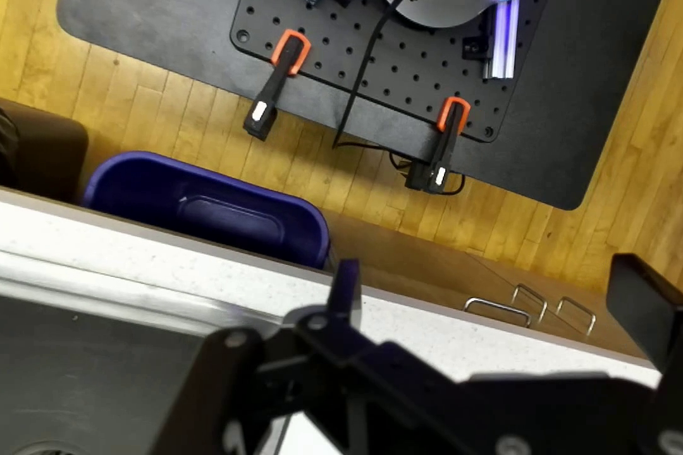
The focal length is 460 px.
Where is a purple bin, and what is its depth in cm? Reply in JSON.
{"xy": [134, 184], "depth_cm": 82.7}
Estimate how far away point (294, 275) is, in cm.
46.6
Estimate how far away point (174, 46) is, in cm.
43.7
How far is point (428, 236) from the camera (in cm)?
132.4
